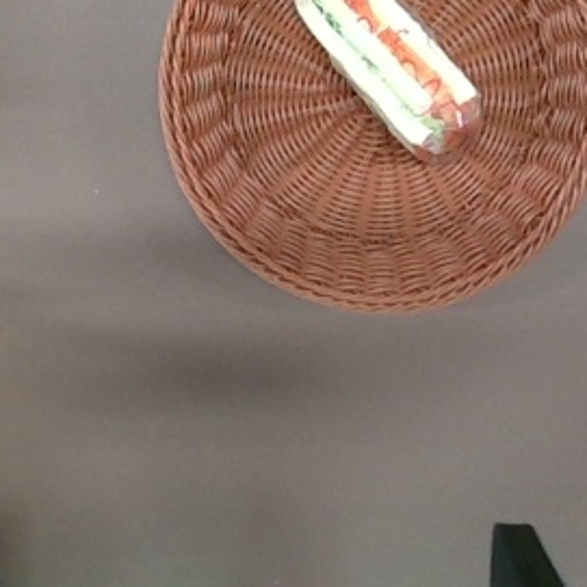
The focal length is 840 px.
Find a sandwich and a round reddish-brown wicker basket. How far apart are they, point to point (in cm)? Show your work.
Sandwich: at (384, 53), depth ≈ 49.0 cm
Round reddish-brown wicker basket: at (265, 170), depth ≈ 60.1 cm
Gap in the image plane ≈ 9.4 cm
Depth gap = 60.1 − 49.0 = 11.1 cm
Straight-line distance = √(gap in the image plane² + depth gap²) = √(9.4² + 11.1²) = 14.5 cm
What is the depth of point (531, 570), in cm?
12.7
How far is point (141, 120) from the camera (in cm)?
60.8
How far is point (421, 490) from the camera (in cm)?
68.0
